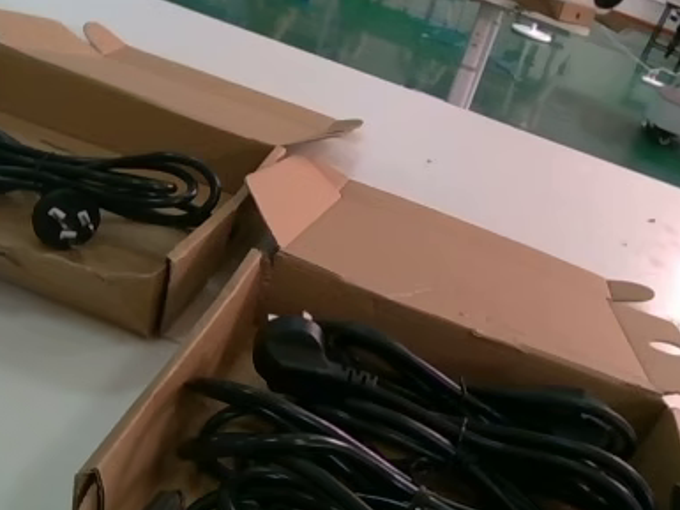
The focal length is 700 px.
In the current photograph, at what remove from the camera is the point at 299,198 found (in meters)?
0.465

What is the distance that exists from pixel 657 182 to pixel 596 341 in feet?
1.550

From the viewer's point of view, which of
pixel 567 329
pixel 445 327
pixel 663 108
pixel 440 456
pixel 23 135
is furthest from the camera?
pixel 663 108

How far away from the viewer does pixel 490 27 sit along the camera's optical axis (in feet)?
5.956

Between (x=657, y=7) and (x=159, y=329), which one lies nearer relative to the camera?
(x=159, y=329)

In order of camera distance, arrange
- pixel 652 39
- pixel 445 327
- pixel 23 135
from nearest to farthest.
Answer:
pixel 445 327, pixel 23 135, pixel 652 39

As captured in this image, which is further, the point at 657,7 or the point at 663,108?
the point at 657,7

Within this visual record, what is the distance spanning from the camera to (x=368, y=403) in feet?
1.082

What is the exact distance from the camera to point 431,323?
0.384 meters

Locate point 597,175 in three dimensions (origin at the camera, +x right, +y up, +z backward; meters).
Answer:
(0.297, 0.091, -0.771)

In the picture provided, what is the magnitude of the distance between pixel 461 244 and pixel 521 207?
0.156 meters

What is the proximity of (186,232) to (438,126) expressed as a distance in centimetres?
39.5

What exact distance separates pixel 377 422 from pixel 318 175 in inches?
9.75

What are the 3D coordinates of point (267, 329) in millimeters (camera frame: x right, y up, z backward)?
(-34, -35, -338)

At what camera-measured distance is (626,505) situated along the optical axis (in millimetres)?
305

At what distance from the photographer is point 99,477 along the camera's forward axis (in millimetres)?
248

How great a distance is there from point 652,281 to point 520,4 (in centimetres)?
124.6

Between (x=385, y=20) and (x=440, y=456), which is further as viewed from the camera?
(x=385, y=20)

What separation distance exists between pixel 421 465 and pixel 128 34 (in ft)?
2.039

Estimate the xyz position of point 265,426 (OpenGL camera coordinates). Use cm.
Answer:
(-3.3, -7.8, -32.7)

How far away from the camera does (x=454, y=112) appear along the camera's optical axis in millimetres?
827

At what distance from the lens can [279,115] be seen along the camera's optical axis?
2.194ft

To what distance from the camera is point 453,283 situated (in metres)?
0.435
